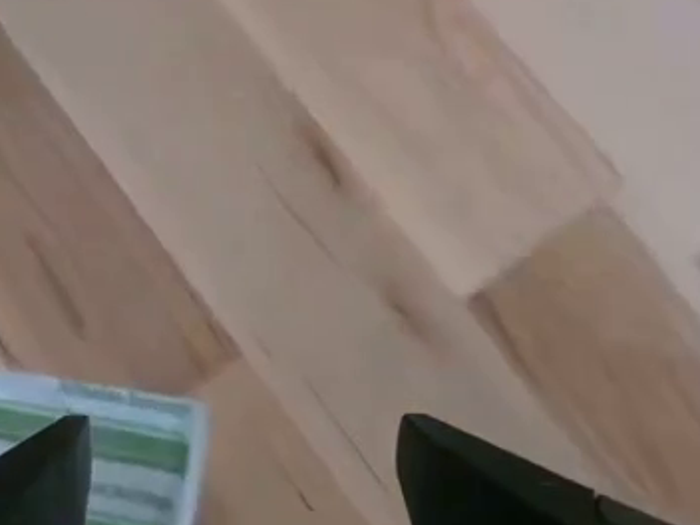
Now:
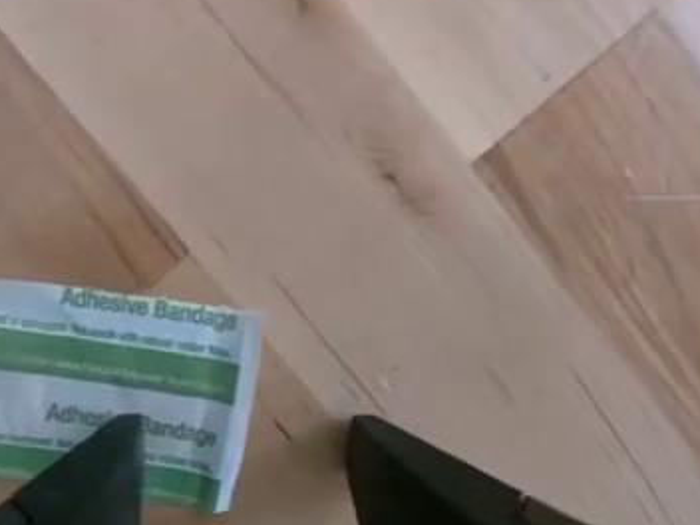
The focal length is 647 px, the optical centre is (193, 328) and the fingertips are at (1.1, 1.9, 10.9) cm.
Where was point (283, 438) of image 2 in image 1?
[305, 509]
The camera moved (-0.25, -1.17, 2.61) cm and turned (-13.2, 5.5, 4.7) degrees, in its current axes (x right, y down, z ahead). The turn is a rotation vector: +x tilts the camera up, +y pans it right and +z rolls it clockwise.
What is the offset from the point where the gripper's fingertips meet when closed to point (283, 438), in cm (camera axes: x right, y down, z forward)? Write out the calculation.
Match in image 1: (305, 509)
Lens distortion: small
Corrected for the turn = (305, 509) rotated by (13.2, -5.5, -4.7) degrees = (247, 348)
Disparity in y = 348 - 438 = -90 px
Pixels from centre = 348 - 328 = 20 px
Depth = (focal length * move down - pixels from centre * move ahead) / disparity = (647 * (-1.17) - 20 * 2.61) / (-90) = (-756.99 - 52.2) / (-90) = -809.19 / (-90) = 9.0 cm
Right of the camera = (x - centre x) * depth / focal length = (283 - 193) * 9.0 / 647 = 1.3 cm
Down from the camera = (y - centre y) * depth / focal length = (438 - 328) * 9.0 / 647 = 1.5 cm
From the fingertips = (right, down, depth) - fingertips = (1.3, 1.5, 9.0) - (1.1, 1.9, 10.9) = (0.2, -0.4, -1.9) cm
Between the fingers? yes
